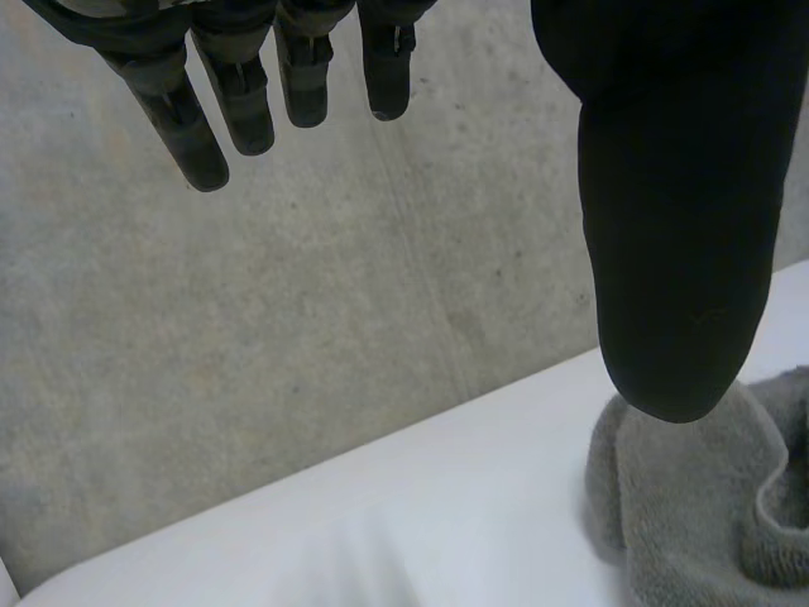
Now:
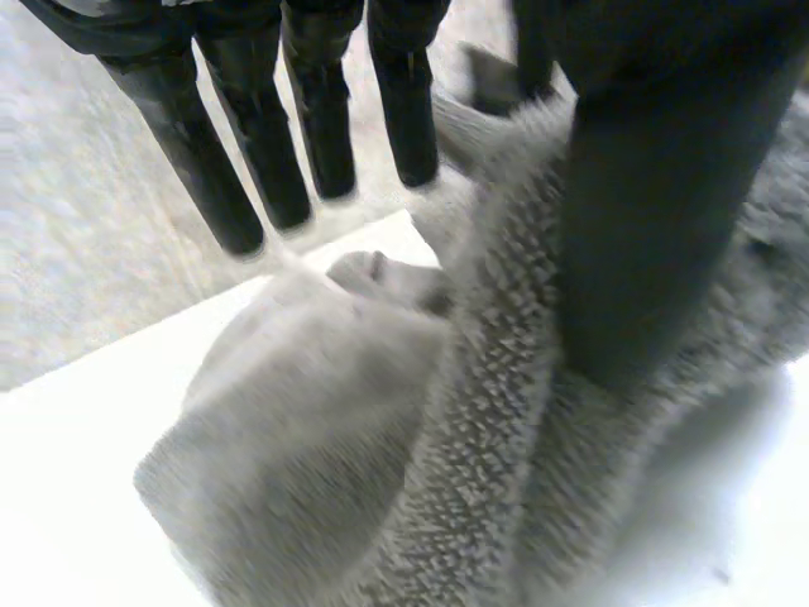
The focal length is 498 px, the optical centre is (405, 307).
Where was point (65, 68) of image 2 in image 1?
[380, 177]
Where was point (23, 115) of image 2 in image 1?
[343, 219]
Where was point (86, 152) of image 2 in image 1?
[386, 251]
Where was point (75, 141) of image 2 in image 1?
[379, 241]
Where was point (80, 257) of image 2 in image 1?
[368, 349]
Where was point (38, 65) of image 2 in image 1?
[361, 175]
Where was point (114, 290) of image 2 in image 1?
[392, 382]
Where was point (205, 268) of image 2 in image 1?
[473, 365]
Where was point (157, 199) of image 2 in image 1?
[439, 295]
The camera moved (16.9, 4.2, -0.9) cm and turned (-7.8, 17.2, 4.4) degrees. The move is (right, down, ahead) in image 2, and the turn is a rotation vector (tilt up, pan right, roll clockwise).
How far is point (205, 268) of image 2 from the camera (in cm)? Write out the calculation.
Match in image 1: (473, 365)
Lens distortion: small
With the camera's turn undone = (473, 365) rotated by (7.8, -17.2, -4.4) degrees = (324, 297)
Parallax in x = 324 − 205 = 119 px
Pixels from centre = 324 − 405 = -81 px
Depth = (focal length × move right − pixels from centre × move ahead) / parallax = (498 × 16.9 − (-81) × (-0.9)) / 119 = (8416.2 − 72.9) / 119 = 8343.3 / 119 = 70.1 cm
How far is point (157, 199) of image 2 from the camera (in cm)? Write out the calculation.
Match in image 1: (439, 295)
Lens distortion: small
With the camera's turn undone = (439, 295) rotated by (7.8, -17.2, -4.4) degrees = (283, 228)
Parallax in x = 283 − 157 = 126 px
Pixels from centre = 283 − 405 = -122 px
Depth = (focal length × move right − pixels from centre × move ahead) / parallax = (498 × 16.9 − (-122) × (-0.9)) / 126 = (8416.2 − 109.8) / 126 = 8306.4 / 126 = 65.9 cm
